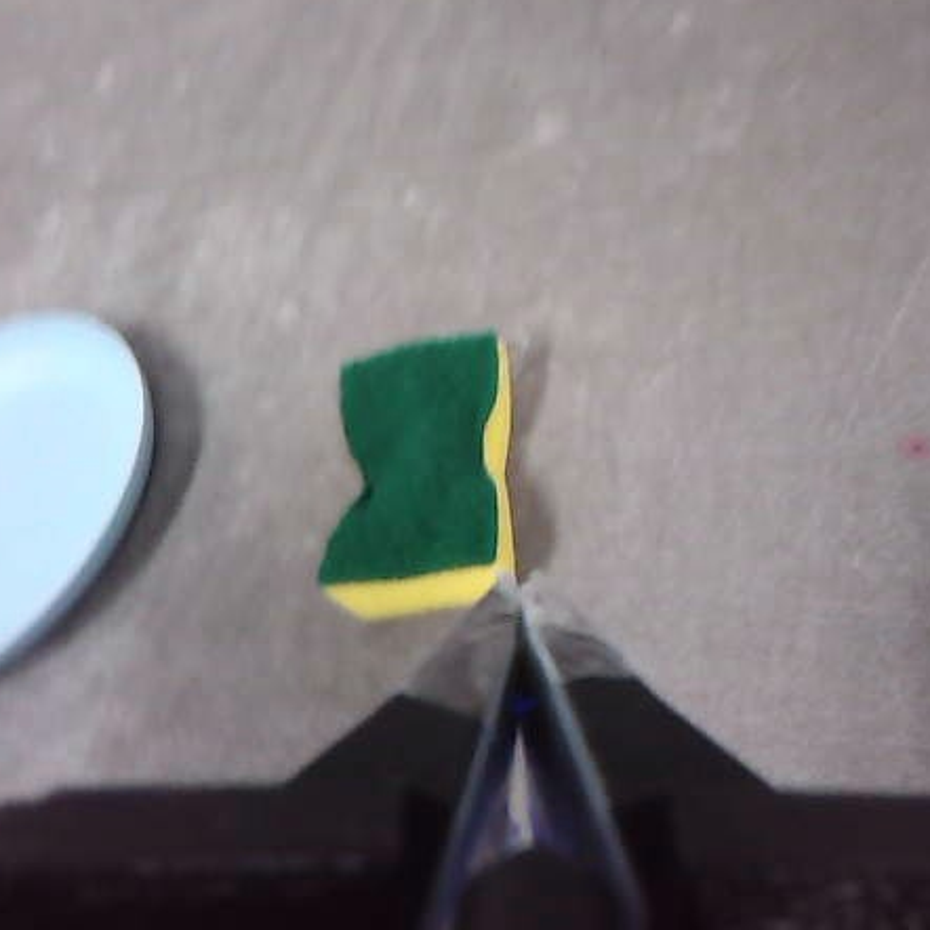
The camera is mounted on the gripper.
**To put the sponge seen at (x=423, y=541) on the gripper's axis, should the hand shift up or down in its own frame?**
Down.

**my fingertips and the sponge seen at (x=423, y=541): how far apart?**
19.2 cm.

